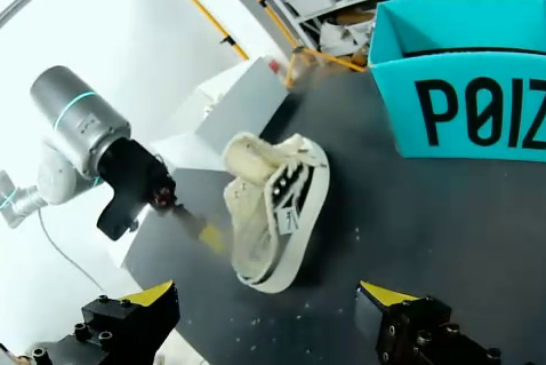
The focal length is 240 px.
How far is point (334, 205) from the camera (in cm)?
34.6
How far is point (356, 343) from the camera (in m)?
0.221
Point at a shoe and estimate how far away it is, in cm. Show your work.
Position in the image: (272, 206)
Opposite edges: (276, 144), (276, 292)
Size in the image = 292 − 144 = 148 px
True size ≈ 20.2 cm
Distance from the camera = focal length × true size ÷ size in the image = 240 × 20.2 ÷ 148 = 32.8 cm
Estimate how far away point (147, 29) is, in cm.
133.4
